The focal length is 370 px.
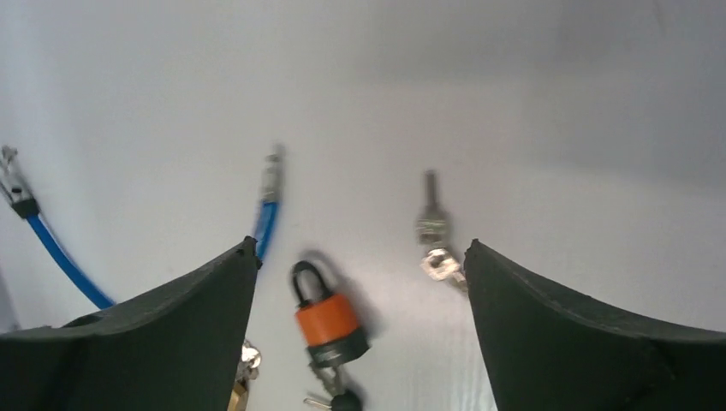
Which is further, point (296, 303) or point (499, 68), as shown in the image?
point (296, 303)

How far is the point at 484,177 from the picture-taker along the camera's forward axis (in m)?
0.185

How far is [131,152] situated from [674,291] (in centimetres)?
40.2

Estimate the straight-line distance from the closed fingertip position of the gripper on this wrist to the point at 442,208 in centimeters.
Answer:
6.9

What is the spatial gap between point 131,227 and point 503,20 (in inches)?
15.07

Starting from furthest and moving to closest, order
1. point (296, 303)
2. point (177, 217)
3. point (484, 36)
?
1. point (177, 217)
2. point (296, 303)
3. point (484, 36)

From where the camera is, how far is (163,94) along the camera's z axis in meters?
0.291

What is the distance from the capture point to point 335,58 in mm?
208

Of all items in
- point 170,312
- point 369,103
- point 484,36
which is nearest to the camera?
point 170,312

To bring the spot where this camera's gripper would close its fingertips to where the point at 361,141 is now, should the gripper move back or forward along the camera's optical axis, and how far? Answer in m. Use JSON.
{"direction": "forward", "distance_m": 0.065}

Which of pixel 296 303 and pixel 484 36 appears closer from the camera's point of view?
pixel 484 36

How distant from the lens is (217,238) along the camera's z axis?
1.009 ft

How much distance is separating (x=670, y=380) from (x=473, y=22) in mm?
159

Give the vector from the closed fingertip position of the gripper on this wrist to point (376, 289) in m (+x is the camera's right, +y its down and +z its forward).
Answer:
(0.008, 0.037, 0.089)

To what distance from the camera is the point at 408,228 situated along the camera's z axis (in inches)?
8.44

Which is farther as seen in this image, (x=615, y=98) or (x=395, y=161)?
(x=395, y=161)

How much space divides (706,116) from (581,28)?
0.187 feet

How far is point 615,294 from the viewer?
16.9cm

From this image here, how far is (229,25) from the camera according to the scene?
24.0 centimetres

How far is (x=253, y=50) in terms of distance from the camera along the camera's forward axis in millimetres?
235

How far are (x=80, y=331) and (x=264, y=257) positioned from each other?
22.4 centimetres

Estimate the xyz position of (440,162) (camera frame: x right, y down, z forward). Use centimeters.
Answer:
(3.9, -2.3, 19.4)

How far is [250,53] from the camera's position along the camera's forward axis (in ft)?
0.779

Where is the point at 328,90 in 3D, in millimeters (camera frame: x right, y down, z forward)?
(-22, -67, 216)

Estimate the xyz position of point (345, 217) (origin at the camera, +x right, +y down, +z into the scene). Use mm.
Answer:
(-13, 8, 235)

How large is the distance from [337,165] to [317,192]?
2.5 cm

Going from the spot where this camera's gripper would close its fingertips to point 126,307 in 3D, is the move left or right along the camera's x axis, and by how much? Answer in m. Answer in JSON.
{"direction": "left", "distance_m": 0.052}
